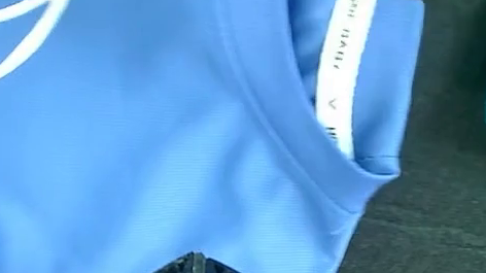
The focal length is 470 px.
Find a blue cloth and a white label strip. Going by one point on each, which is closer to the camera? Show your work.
Blue cloth: at (73, 167), depth ≈ 17.9 cm
White label strip: at (354, 5), depth ≈ 14.9 cm
Depths: 14.9 < 17.9
Closer to the camera: white label strip
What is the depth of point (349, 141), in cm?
15.8
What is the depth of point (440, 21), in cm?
17.1
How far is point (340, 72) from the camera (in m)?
0.153
